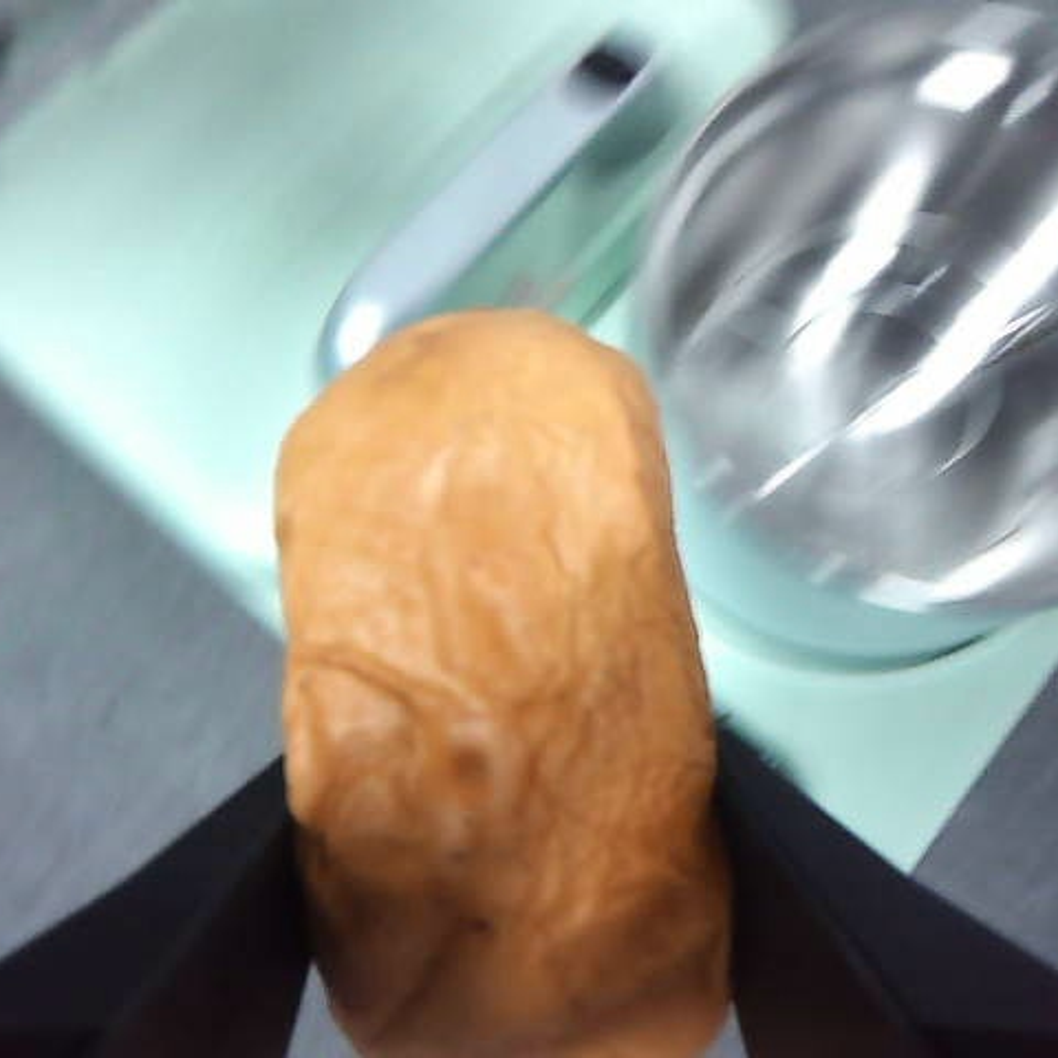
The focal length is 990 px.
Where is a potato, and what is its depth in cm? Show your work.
Location: (501, 702)
Edges: (284, 710), (703, 673)
Size in pixels = √((703 - 284)² + (710 - 673)²) = 421 px
True size ≈ 4.3 cm
Depth = focal length · true size / size in pixels = 990 · 4.3 / 421 = 10.1 cm
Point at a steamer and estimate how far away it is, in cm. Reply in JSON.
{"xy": [937, 355], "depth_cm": 28.8}
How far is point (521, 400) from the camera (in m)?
0.106
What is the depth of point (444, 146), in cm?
31.5
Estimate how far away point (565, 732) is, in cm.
9.5
